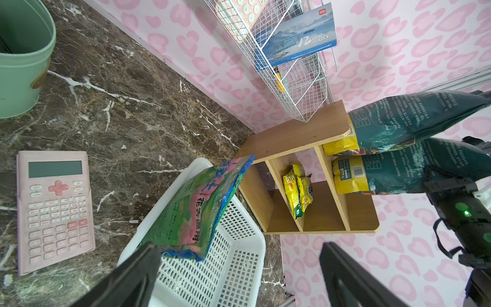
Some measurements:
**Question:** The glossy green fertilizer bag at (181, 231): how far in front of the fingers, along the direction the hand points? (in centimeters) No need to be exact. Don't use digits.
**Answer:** Twelve centimetres.

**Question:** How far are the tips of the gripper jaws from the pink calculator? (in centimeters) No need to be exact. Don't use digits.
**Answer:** Thirty-three centimetres.

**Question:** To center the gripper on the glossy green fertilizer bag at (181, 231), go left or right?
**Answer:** Left.

